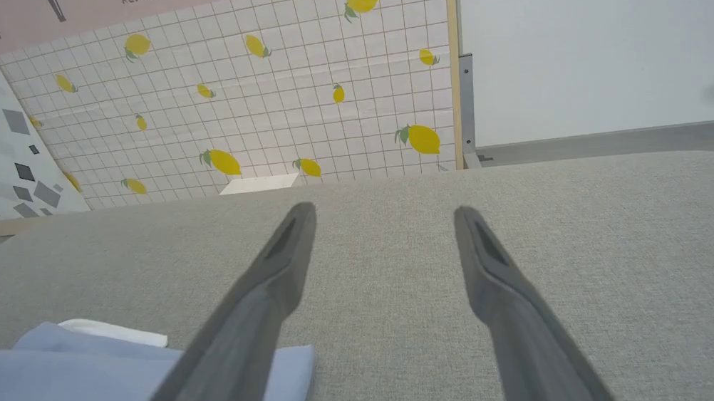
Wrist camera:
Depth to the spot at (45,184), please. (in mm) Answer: The depth of the spot at (45,184) is 1138mm.
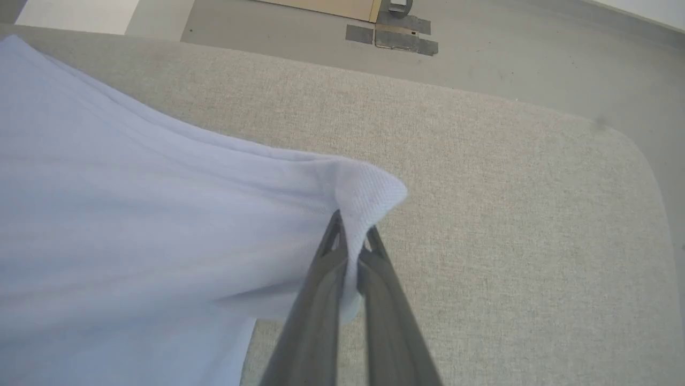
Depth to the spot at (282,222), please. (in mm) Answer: The depth of the spot at (282,222) is 181mm.
